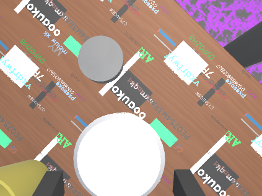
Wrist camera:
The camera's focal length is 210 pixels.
Operator: Tell me the distance from the viewpoint to the cylinder at (x=101, y=59).
Robot: 258 millimeters
Operator: Tell me the distance from the viewpoint to pixel (x=257, y=156).
Robot: 273 millimeters
Operator: Tell me the distance from the viewpoint to the can at (x=119, y=158).
Robot: 164 millimeters
Operator: Tell me the distance from the viewpoint to pixel (x=81, y=58).
Robot: 258 millimeters
Operator: Tell me the distance from the viewpoint to pixel (x=36, y=51).
Robot: 279 millimeters
Operator: Tell me the distance from the viewpoint to pixel (x=122, y=41).
Robot: 281 millimeters
Operator: Along the viewing direction, how far away is pixel (x=54, y=15)?
Robot: 282 millimeters
